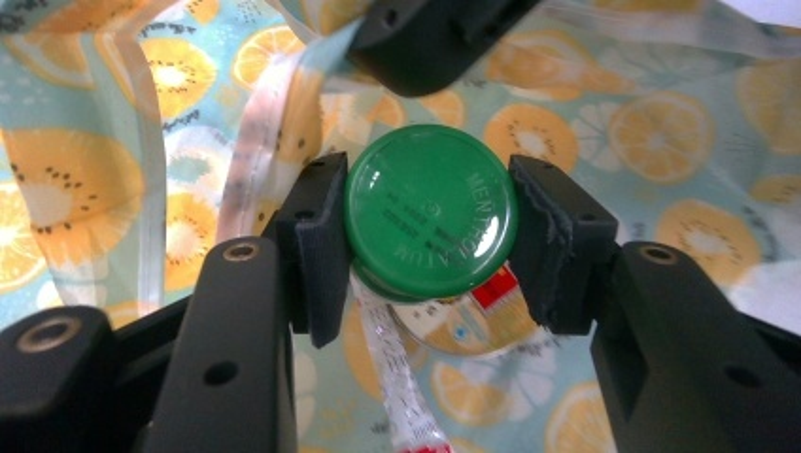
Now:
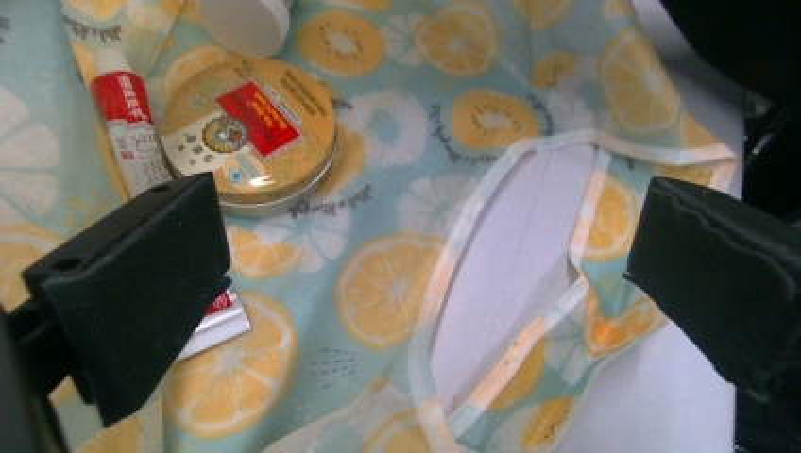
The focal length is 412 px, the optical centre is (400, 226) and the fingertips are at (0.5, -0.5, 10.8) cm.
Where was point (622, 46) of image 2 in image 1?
out of view
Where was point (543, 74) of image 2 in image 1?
[769, 188]
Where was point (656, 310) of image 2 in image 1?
out of view
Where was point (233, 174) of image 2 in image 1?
[457, 330]
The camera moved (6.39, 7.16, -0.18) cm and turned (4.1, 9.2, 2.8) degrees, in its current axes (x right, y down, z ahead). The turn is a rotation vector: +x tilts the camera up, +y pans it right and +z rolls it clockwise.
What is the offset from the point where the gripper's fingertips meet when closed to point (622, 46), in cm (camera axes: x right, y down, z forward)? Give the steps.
Same point in image 1: out of view, so can't triangulate
Depth ≈ 18.6 cm
Right of the camera ≈ 10.1 cm
Down from the camera ≈ -8.3 cm
Offset = (right, down, depth) − fingertips = (10.1, -8.3, 18.6) − (0.5, -0.5, 10.8) = (9.6, -7.8, 7.8) cm
If I closed now, would that point be between the fingertips? no
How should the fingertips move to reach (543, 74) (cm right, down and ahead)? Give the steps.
Same point in image 1: (769, 188)
Lens distortion: small
Corrected for the turn = (769, 188) rotated by (-4.1, -9.2, -2.8) degrees = (661, 206)
Parallax in y = 206 − 74 = 132 px
Pixels from centre = 206 − 226 = -20 px
Depth = (focal length × move down − pixels from centre × move ahead) ÷ parallax = (412 × 7.16 − (-20) × (-0.18)) ÷ 132 = (2949.92 − 3.6) ÷ 132 = 2946.32 ÷ 132 = 22.3 cm
Right of the camera = (x − centre x) × depth ÷ focal length = (543 − 400) × 22.3 ÷ 412 = 7.7 cm
Down from the camera = (y − centre y) × depth ÷ focal length = (74 − 226) × 22.3 ÷ 412 = -8.2 cm
Offset = (right, down, depth) − fingertips = (7.7, -8.2, 22.3) − (0.5, -0.5, 10.8) = (7.2, -7.7, 11.5) cm
If I closed now, would that point be between the fingertips? no
